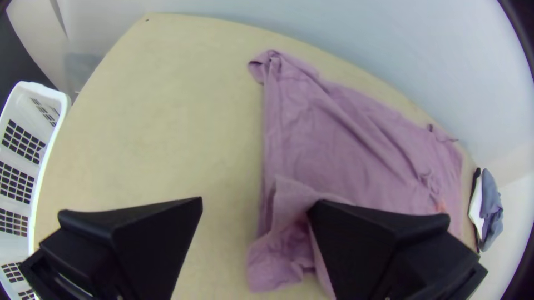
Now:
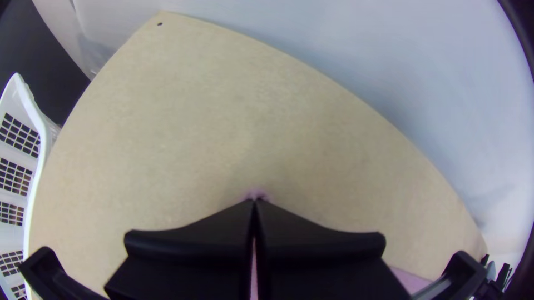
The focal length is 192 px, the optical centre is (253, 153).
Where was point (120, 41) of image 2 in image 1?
[110, 46]
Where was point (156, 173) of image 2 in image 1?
[157, 84]
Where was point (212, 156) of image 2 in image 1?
[191, 70]
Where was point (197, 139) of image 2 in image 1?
[181, 65]
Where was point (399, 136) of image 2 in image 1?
[318, 52]
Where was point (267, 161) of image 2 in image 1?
[223, 67]
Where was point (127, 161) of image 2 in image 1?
[138, 84]
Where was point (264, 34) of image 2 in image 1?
[213, 14]
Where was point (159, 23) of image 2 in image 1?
[147, 20]
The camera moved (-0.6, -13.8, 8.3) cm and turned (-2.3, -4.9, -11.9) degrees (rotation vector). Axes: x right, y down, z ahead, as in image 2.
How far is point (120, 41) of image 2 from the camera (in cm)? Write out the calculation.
Match in image 1: (110, 46)
Lens distortion: too large to triangulate
Depth by eye ≈ 28.0 cm
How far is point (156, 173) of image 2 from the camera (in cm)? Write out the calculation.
Match in image 1: (157, 84)
Lens distortion: too large to triangulate
Depth by eye ≈ 14.1 cm
